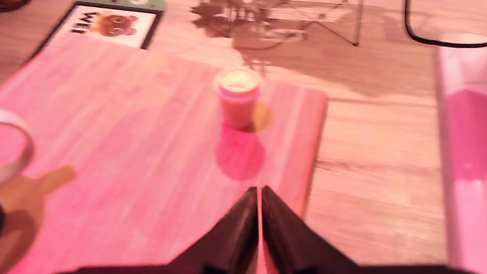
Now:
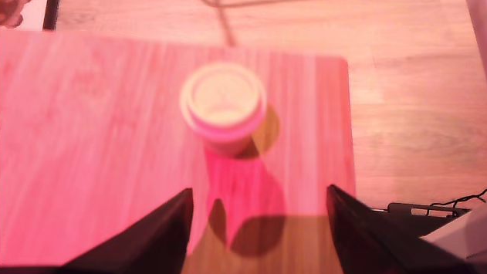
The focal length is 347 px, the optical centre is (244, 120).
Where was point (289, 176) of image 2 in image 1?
[271, 145]
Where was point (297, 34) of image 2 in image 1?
[332, 129]
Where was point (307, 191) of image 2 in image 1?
[281, 155]
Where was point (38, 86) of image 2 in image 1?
[134, 75]
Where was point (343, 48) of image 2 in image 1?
[374, 148]
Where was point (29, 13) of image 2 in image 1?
hidden
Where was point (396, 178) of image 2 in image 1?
out of view
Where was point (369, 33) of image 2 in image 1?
[401, 140]
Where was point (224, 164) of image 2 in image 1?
[232, 131]
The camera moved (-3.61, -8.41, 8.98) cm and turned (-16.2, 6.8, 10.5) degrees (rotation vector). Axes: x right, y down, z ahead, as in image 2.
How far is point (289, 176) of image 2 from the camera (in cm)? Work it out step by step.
In image 1: (271, 145)
Lens distortion: small
Corrected for the turn = (271, 145) rotated by (16.2, -6.8, -10.5) degrees = (225, 45)
Disparity in y = 45 - 176 = -131 px
Pixels from centre = 45 - 120 = -75 px
Depth = (focal length * move down - pixels from centre * move ahead) / disparity = (347 * (-8.41) - (-75) * 8.98) / (-131) = (-2918.27 - (-673.5)) / (-131) = -2244.77 / (-131) = 17.1 cm
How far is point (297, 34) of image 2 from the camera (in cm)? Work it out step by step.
In image 1: (332, 129)
Lens distortion: small
Corrected for the turn = (332, 129) rotated by (16.2, -6.8, -10.5) degrees = (283, 17)
Disparity in y = 17 - 34 = -17 px
Pixels from centre = 17 - 120 = -103 px
Depth = (focal length * move down - pixels from centre * move ahead) / disparity = (347 * (-8.41) - (-103) * 8.98) / (-17) = (-2918.27 - (-924.94)) / (-17) = -1993.33 / (-17) = 117.3 cm
